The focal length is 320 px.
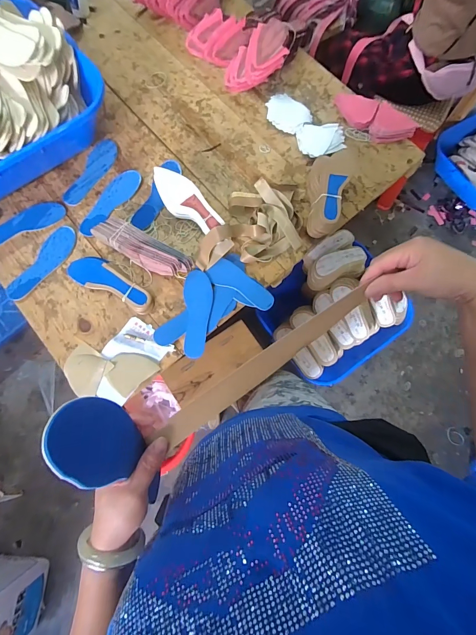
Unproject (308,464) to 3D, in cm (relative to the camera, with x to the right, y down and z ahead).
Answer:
(6.0, 12.5, 27.2)

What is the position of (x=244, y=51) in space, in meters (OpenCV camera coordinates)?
(0.022, -0.833, 1.008)

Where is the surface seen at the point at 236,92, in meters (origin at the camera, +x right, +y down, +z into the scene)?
(-0.006, -0.733, 1.047)

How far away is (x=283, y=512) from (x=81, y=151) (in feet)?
3.664

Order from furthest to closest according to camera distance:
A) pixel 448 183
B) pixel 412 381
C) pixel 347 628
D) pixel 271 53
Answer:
pixel 448 183 → pixel 412 381 → pixel 271 53 → pixel 347 628

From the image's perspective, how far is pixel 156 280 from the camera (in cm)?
86.7

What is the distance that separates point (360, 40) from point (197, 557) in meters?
1.863

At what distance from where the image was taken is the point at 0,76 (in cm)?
83.8

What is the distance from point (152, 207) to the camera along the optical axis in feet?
3.029

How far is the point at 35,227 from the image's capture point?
90.8 cm

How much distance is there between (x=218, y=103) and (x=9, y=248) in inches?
30.56

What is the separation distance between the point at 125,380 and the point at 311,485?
627 millimetres

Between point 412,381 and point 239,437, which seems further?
point 412,381

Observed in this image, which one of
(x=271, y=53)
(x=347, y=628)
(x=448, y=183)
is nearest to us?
(x=347, y=628)

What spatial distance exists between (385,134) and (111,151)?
33.13 inches

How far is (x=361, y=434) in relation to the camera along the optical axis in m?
0.489

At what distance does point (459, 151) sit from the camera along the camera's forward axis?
1788 mm

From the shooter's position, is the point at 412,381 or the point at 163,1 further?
the point at 412,381

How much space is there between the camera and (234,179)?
95.9cm

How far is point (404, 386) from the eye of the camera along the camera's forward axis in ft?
5.013

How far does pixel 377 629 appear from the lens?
17.4 cm

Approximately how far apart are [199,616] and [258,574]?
47 millimetres

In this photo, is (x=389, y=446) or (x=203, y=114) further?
(x=203, y=114)
